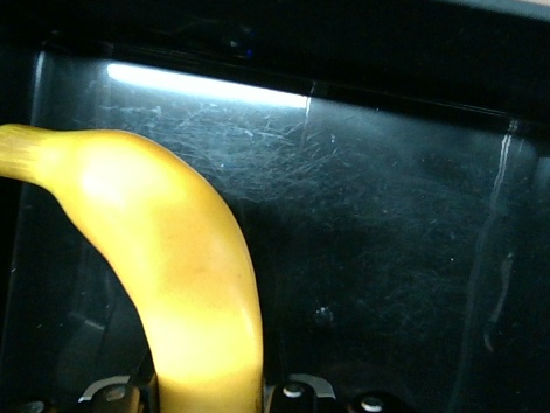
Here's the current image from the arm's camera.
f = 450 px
> How much distance separates the camera from pixel (422, 302)? (Unit: m)
Approx. 0.224 m
> How far does the camera sit from pixel (120, 141)? (Unit: m)
Approx. 0.123 m
> How much distance lies between pixel (126, 92) and pixel (349, 363), point to point? (Unit: m)
Approx. 0.166 m
> How far from the camera would you say pixel (453, 172) is? (Unit: m)
Approx. 0.217 m
> For this image, is pixel (126, 92) less than 0.4 m away from the camera? Return a boolean.
True
> I'd like the distance from the camera to pixel (377, 312). (Unit: m)
Approx. 0.223 m
